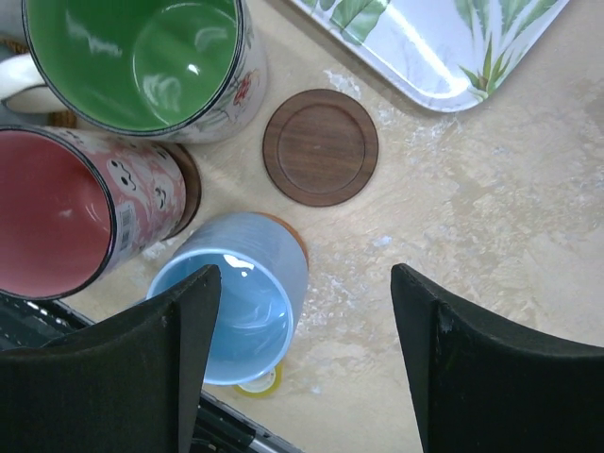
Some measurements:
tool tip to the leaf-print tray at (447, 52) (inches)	8.8
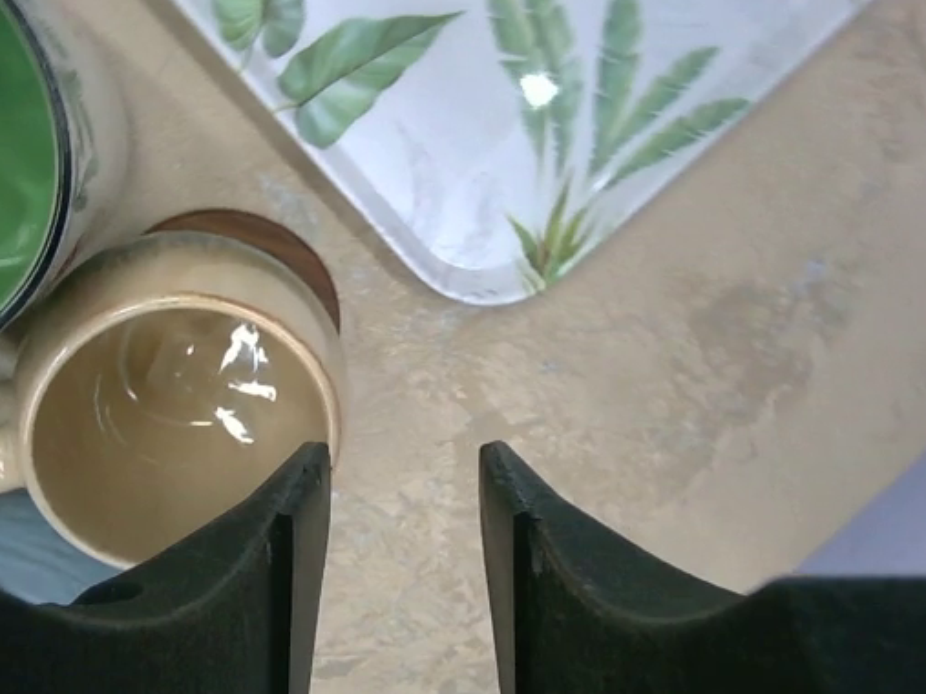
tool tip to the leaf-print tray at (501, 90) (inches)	7.1
